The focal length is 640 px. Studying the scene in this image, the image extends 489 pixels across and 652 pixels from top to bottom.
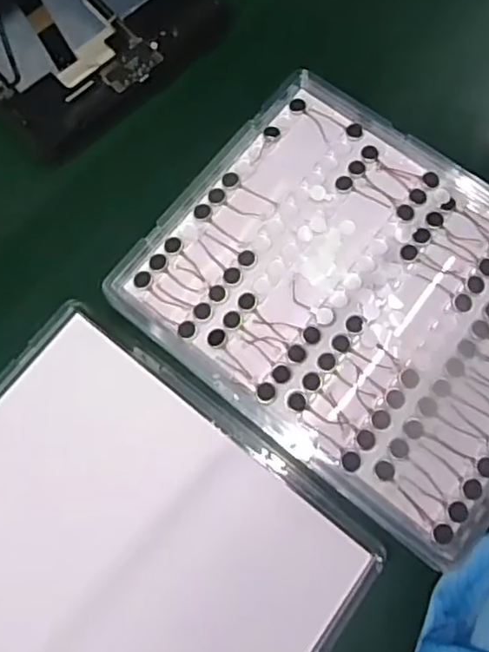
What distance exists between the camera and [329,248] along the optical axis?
33.5 centimetres

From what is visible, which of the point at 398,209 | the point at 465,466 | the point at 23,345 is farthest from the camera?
the point at 23,345

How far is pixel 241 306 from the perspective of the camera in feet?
1.087

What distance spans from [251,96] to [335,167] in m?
0.094

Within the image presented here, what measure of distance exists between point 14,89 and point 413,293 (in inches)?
10.91

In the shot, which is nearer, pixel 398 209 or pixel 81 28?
pixel 398 209

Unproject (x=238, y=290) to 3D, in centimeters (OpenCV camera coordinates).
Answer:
(-0.3, -1.9, 33.3)

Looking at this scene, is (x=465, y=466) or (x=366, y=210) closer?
(x=465, y=466)

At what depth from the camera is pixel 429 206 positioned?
334mm

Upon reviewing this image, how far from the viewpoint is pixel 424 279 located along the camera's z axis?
0.326 metres

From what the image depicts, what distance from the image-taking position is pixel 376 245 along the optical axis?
333 millimetres

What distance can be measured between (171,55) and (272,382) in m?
0.222

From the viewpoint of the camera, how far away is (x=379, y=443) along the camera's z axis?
0.311 meters

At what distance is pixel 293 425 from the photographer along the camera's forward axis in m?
0.317

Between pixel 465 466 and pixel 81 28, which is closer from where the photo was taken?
pixel 465 466

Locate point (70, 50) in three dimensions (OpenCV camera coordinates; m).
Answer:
(-0.112, -0.178, 0.403)

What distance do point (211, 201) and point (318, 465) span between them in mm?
147

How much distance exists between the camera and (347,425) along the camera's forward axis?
0.314 metres

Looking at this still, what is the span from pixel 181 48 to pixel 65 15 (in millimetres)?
81

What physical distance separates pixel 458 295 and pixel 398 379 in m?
0.054

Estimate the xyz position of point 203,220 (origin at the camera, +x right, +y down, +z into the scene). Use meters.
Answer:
(-0.022, -0.058, 0.345)

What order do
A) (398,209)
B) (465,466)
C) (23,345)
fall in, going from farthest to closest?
(23,345) → (398,209) → (465,466)

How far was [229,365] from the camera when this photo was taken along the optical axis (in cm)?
32.6
